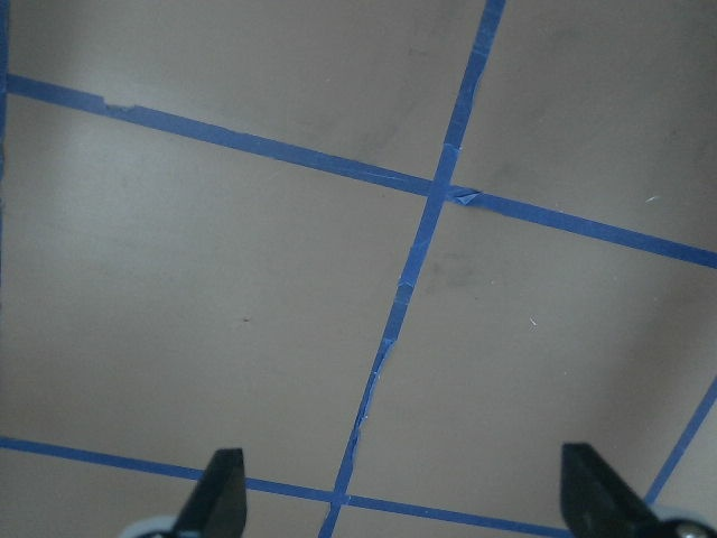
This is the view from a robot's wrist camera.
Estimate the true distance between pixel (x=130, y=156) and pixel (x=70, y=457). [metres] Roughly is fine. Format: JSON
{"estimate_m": 0.22}

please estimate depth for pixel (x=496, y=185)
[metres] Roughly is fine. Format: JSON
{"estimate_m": 0.30}

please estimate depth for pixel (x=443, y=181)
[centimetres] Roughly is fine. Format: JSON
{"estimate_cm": 30}

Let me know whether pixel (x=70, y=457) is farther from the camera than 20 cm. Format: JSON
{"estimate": true}

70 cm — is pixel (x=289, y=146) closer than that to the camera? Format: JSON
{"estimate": true}

